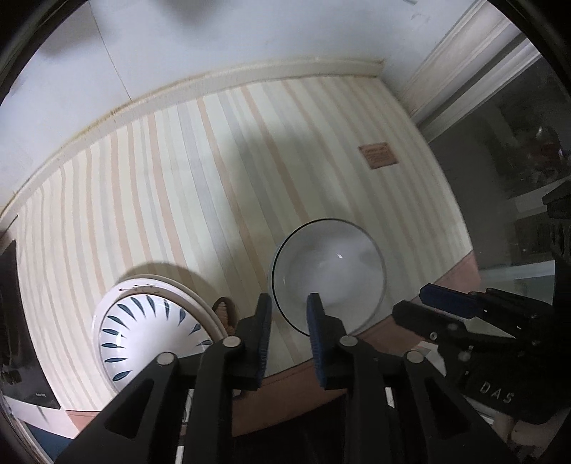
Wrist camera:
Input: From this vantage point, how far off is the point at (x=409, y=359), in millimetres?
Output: Around 61 millimetres
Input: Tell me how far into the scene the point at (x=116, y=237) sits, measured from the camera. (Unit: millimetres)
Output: Around 258 millimetres
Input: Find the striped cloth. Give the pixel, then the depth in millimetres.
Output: (x=200, y=199), 287 millimetres
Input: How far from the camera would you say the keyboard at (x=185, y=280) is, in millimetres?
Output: I'd need a view that shows the keyboard, and this one doesn't.
